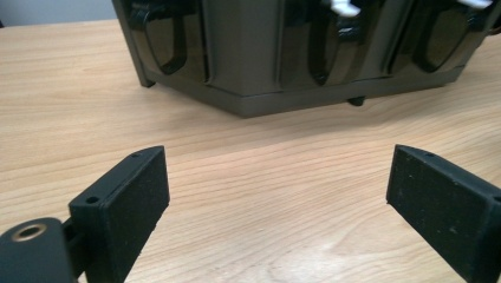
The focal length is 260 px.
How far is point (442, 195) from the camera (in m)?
0.075
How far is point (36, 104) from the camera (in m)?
0.288
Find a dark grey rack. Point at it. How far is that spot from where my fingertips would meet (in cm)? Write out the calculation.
Where the fingertips would meet: pixel (272, 158), depth ≈ 11.4 cm
Dark grey rack: pixel (254, 71), depth ≈ 23.7 cm
Ahead = object depth - fingertip depth = 23.7 - 11.4 = 12.3 cm
Right of the fingertips ≈ -0.6 cm
Down from the fingertips ≈ -7.3 cm
Distance = sqrt(ahead^2 + right^2 + down^2) = sqrt(12.3^2 + (-0.6)^2 + (-7.3)^2) = 14.3 cm
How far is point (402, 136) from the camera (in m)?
0.258
